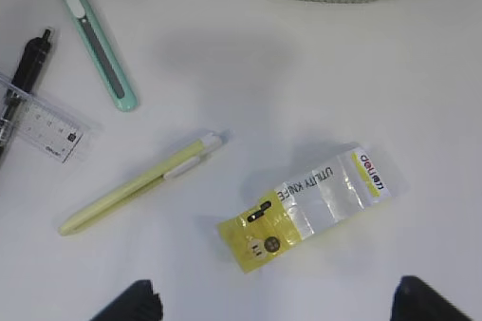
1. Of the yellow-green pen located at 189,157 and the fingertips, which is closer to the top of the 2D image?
the yellow-green pen located at 189,157
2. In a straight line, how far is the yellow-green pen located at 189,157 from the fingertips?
218 millimeters
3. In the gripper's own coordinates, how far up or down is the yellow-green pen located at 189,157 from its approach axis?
37 millimeters down
